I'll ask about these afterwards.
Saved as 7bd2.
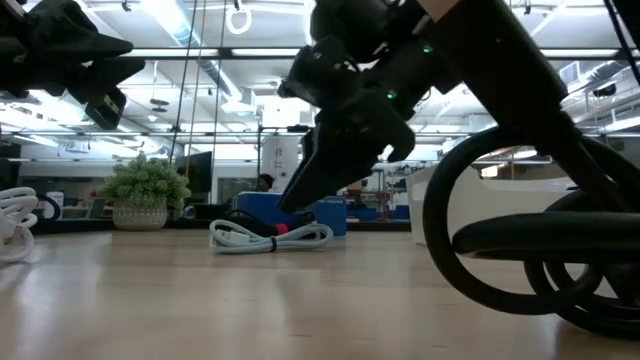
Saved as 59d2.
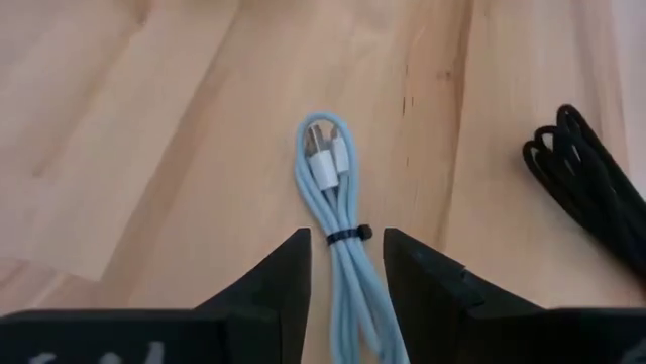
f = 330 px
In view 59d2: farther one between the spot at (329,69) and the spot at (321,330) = The spot at (329,69)
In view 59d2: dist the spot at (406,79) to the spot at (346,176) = 73 millimeters
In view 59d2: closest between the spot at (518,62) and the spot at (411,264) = The spot at (411,264)
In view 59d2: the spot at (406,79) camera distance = 181 millimeters
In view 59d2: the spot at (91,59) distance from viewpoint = 170 millimeters
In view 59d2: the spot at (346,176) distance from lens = 150 millimeters
